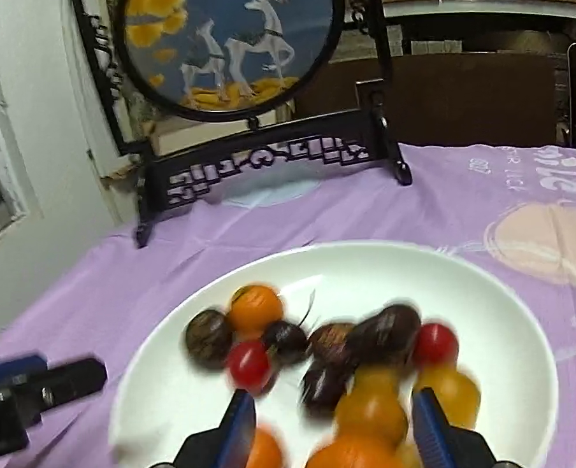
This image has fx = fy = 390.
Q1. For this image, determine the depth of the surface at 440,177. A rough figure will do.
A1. ~489 mm

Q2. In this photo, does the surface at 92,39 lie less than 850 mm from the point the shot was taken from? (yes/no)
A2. yes

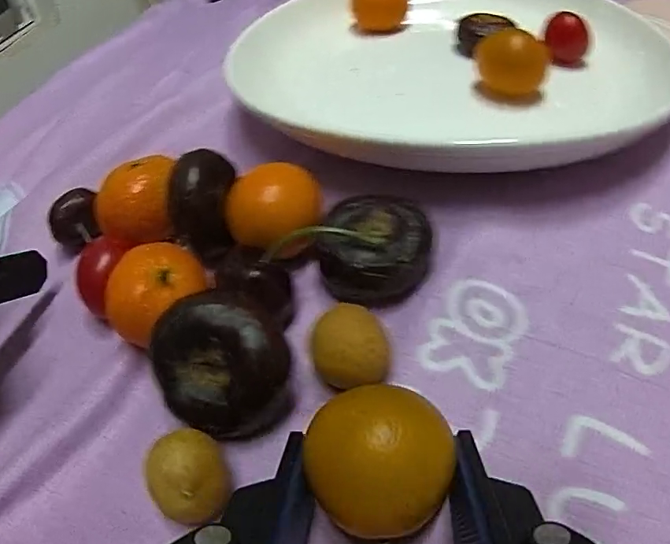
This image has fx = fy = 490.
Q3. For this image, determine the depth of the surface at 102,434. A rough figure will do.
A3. ~144 mm

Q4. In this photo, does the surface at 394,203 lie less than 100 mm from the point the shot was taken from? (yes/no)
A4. no

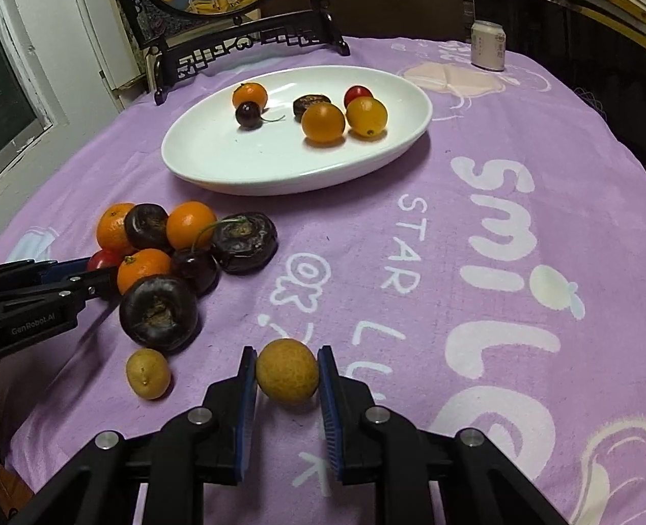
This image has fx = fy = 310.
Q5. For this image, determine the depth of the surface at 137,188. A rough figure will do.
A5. ~264 mm

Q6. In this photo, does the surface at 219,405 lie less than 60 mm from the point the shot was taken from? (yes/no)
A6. no

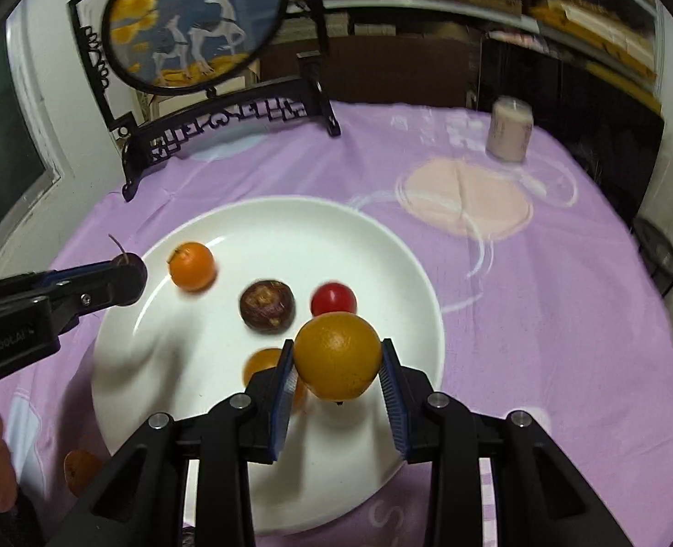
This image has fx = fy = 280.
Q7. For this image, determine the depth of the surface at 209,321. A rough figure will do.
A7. ~200 mm

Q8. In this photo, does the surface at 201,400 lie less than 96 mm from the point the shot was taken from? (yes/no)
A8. no

